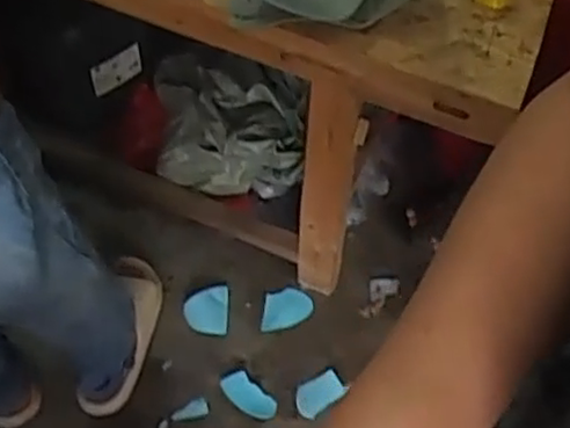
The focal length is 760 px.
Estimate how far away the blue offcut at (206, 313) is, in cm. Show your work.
Endpoints: (214, 285), (214, 335)
Physical size ≈ 9.3 cm
Size in pixels = 335 - 285 = 50 px
Depth = focal length * physical size / size in pixels = 760 * 9.3 / 50 = 141.4 cm
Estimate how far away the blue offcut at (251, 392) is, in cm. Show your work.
Endpoints: (225, 375), (271, 418)
Physical size ≈ 10.8 cm
Size in pixels = sqrt((271 - 225)^2 + (418 - 375)^2) = 63 px
Depth = focal length * physical size / size in pixels = 760 * 10.8 / 63 = 130.3 cm
